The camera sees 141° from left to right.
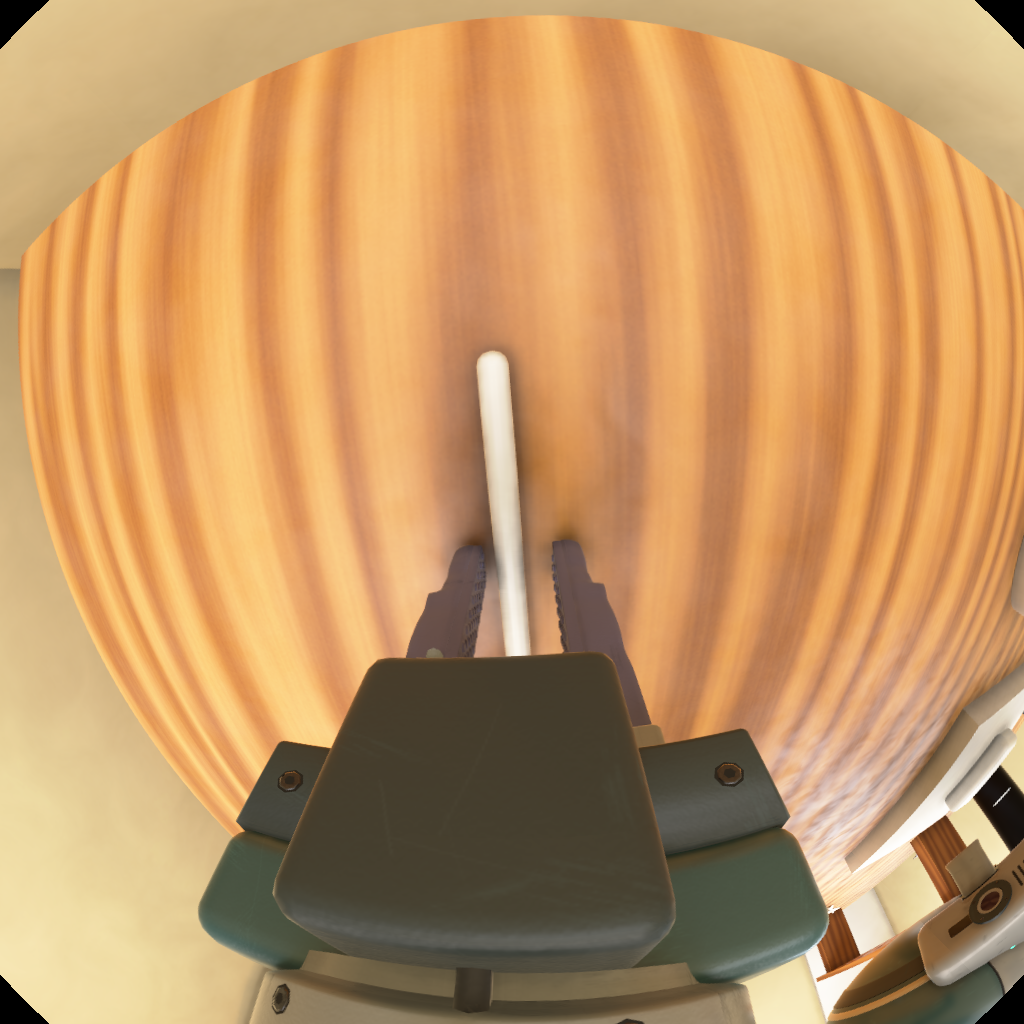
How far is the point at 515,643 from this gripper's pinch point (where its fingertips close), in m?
0.04

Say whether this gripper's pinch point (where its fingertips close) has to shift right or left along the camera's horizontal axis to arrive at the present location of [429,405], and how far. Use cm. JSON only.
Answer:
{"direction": "left", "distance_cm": 3.3}

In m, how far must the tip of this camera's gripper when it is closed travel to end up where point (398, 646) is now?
0.07

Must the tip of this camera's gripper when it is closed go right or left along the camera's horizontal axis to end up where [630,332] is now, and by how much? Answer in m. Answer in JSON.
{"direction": "right", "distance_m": 0.040}

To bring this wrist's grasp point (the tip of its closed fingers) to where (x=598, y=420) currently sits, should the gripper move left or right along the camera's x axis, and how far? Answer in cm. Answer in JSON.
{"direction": "right", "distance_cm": 2.9}

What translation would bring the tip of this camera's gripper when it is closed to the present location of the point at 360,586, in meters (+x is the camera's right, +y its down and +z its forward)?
(-0.069, 0.013, 0.006)

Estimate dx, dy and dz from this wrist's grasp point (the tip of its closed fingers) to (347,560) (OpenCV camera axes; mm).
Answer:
(-74, 1, 2)

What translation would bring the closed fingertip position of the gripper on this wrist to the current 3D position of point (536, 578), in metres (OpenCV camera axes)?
(0.007, 0.007, 0.003)

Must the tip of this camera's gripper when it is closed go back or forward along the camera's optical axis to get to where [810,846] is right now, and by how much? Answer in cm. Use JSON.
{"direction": "forward", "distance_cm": 12.8}

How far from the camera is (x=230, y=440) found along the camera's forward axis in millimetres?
152

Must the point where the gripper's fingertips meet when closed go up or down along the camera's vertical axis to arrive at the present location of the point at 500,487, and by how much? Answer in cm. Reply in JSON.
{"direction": "up", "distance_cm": 2.9}

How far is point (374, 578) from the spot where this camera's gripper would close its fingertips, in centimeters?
6.3

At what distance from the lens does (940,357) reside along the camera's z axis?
12.8 centimetres

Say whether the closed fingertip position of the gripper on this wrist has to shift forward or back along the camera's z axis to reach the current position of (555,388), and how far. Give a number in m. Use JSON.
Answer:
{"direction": "back", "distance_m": 0.022}

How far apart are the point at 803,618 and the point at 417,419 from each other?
8.33 inches

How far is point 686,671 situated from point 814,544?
0.295 feet

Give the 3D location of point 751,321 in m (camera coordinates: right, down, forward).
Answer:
(0.094, -0.075, 0.133)

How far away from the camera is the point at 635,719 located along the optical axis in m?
0.07

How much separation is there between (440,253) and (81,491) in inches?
10.27

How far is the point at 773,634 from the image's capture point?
18.0 cm
